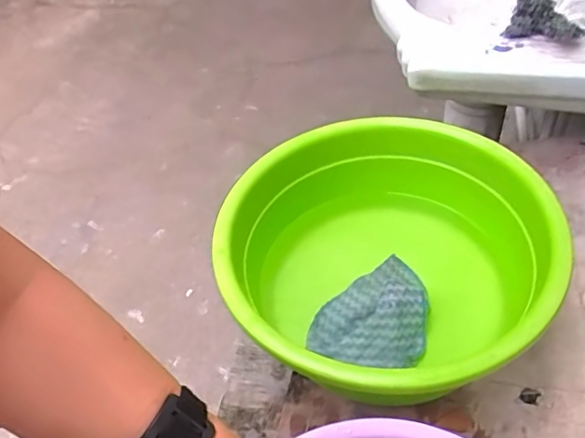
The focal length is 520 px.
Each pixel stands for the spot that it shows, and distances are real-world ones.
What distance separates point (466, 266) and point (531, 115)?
772mm

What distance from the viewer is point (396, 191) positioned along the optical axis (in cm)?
81.7

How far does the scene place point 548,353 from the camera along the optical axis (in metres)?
0.67

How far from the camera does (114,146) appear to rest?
1.96 metres

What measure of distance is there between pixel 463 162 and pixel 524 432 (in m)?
0.36

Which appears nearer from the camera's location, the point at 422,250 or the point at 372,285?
the point at 372,285

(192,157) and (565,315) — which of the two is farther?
(192,157)

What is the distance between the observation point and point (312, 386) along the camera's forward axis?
67.9cm

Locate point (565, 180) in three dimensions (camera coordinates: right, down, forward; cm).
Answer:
(45.0, -6.4, 83.8)

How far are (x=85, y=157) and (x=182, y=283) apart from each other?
74.5 centimetres

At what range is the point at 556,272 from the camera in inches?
21.13

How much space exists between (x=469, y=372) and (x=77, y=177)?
171.3 cm

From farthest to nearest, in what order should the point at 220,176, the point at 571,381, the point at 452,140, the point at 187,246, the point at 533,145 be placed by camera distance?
the point at 220,176
the point at 187,246
the point at 533,145
the point at 452,140
the point at 571,381

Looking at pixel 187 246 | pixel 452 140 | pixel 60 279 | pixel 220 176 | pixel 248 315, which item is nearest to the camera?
pixel 60 279

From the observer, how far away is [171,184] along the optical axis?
5.789 feet

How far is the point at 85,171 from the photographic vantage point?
6.218 ft

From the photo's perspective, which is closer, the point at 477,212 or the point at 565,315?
the point at 565,315

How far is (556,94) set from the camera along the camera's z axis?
2.311ft

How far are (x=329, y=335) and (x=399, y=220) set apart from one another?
0.798 feet

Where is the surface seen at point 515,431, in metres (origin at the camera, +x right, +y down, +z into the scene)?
(0.272, 0.259, 0.624)

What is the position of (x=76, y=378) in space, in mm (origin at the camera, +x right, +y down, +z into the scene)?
(-117, 86, 287)

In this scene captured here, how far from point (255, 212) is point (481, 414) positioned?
0.41m

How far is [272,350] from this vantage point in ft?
1.77
